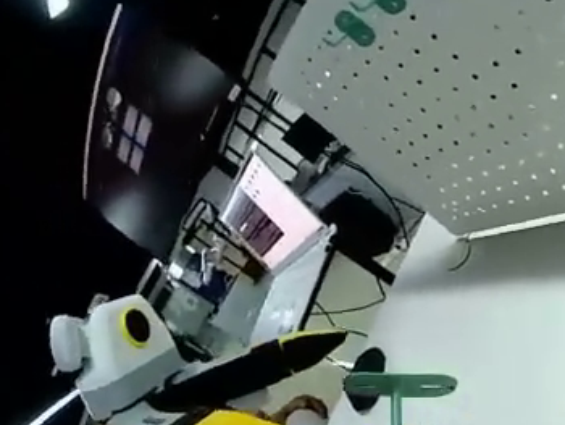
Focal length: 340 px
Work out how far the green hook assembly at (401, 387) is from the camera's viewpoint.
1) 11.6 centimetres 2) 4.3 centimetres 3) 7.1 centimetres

1) 11.6 centimetres

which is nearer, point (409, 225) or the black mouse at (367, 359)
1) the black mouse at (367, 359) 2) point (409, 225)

1) the black mouse at (367, 359)

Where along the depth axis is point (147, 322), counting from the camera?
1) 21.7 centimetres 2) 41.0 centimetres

1) 21.7 centimetres

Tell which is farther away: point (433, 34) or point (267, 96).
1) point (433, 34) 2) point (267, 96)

2) point (267, 96)

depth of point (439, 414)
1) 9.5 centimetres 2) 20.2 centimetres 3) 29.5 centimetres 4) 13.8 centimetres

3) 29.5 centimetres

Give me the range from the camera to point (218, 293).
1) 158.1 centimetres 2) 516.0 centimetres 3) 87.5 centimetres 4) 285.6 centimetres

2) 516.0 centimetres

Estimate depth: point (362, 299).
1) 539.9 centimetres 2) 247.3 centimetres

2) 247.3 centimetres

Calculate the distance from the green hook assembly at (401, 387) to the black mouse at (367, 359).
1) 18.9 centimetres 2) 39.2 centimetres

2) 39.2 centimetres

